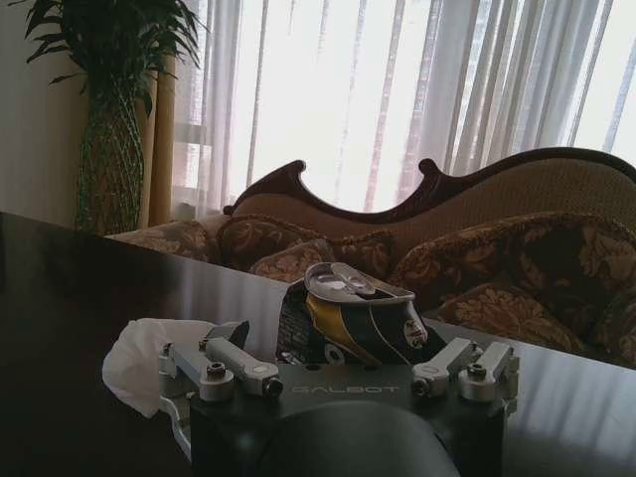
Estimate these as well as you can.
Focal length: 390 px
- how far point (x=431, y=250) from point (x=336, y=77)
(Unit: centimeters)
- 128.4 cm
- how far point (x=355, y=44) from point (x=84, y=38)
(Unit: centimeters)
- 130.2 cm
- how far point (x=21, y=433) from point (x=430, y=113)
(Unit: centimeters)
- 212.7 cm
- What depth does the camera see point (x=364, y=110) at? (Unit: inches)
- 83.8 in
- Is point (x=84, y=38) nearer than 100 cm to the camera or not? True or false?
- false
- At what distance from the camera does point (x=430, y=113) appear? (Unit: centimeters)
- 202.7 cm
